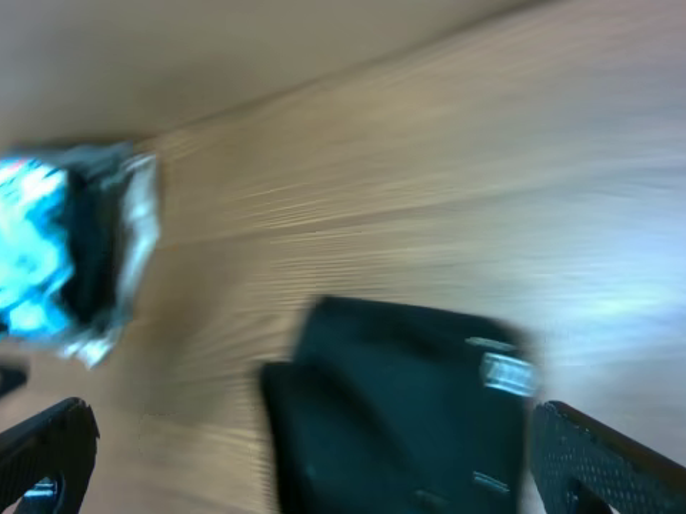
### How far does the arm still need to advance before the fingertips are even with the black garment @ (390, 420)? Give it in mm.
approximately 205 mm

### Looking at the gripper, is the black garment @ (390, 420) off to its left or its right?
right

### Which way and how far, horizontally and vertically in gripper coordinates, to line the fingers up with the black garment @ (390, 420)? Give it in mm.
right by 61 mm, then down by 198 mm

